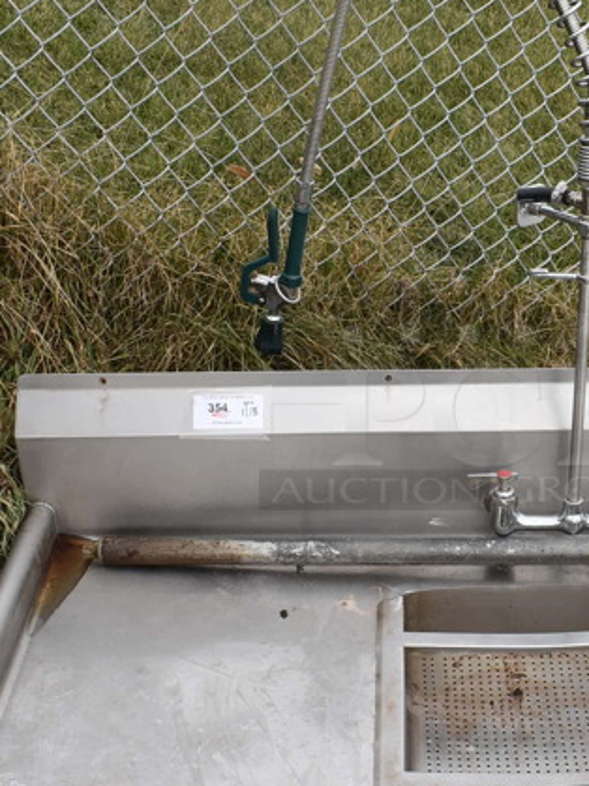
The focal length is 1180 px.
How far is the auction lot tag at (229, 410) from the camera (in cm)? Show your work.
Edges: (192, 412), (265, 412)
Actual size ≈ 13.0 cm
Apparent size = 265 - 192 = 73 px
Depth = focal length · actual size / apparent size = 1180 · 13.0 / 73 = 210.1 cm
